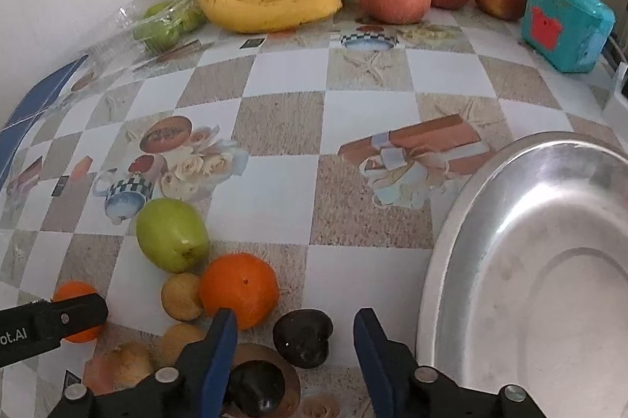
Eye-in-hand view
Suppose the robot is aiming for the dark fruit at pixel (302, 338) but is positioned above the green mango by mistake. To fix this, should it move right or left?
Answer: right
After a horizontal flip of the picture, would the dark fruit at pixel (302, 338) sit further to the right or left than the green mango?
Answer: left
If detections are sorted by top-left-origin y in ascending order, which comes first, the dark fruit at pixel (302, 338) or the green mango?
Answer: the green mango
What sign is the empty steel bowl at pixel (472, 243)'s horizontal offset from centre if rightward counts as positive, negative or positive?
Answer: positive
